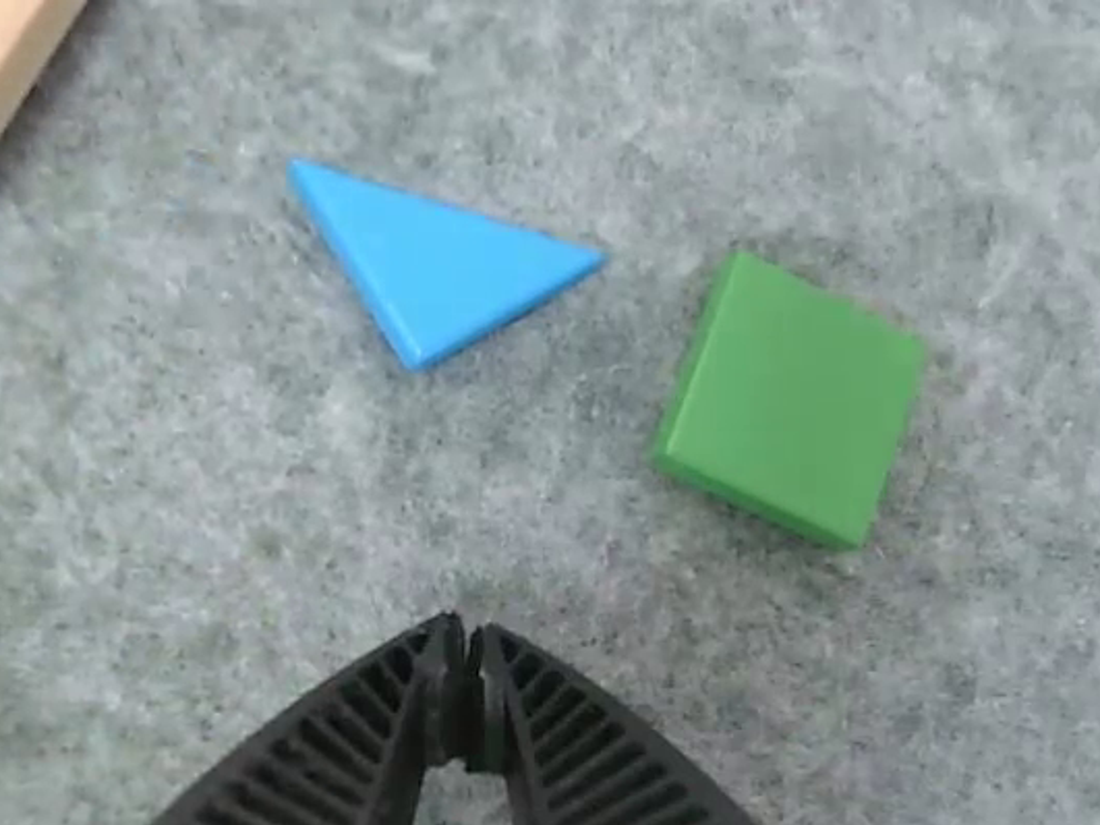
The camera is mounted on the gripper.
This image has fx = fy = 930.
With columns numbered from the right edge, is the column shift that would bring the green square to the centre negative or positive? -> positive
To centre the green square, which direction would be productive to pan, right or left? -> right
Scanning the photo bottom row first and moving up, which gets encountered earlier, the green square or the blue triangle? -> the green square
